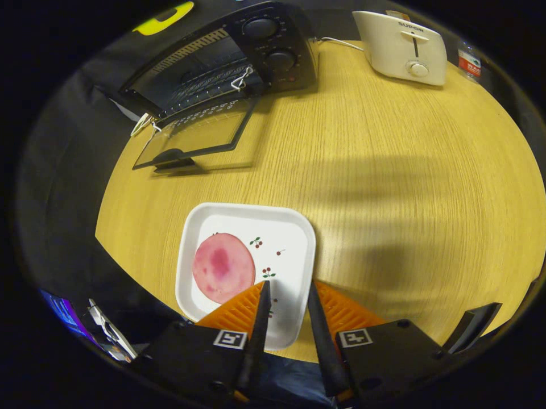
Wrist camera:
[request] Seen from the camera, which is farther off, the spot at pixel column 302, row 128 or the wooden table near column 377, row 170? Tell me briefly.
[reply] That would be the spot at pixel column 302, row 128.
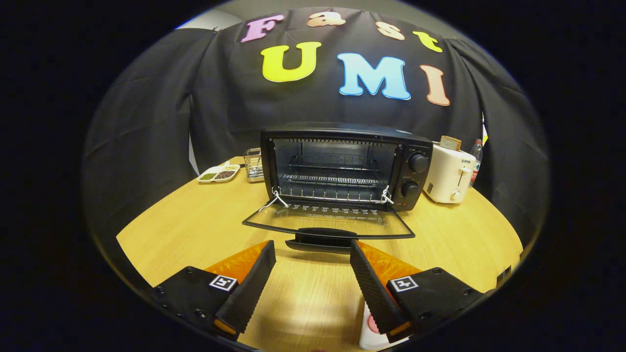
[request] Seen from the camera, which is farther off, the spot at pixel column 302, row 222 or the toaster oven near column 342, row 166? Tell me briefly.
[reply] That would be the toaster oven near column 342, row 166.
